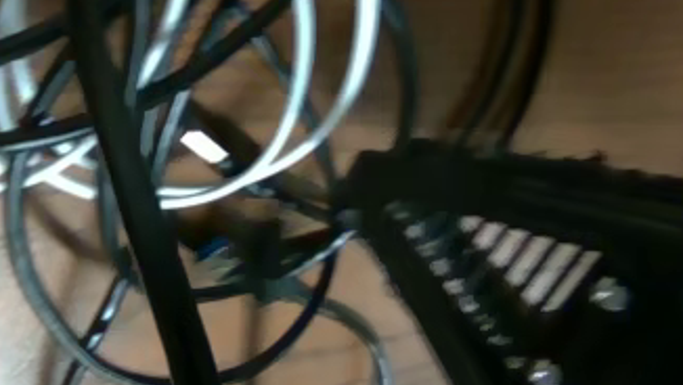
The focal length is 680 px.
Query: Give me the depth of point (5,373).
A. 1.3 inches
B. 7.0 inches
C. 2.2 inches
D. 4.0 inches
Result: B. 7.0 inches
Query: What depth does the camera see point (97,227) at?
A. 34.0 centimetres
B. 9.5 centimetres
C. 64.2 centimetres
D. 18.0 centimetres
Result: D. 18.0 centimetres
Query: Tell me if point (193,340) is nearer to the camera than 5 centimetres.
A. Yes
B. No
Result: B. No
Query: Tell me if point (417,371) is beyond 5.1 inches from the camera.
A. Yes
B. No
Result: A. Yes
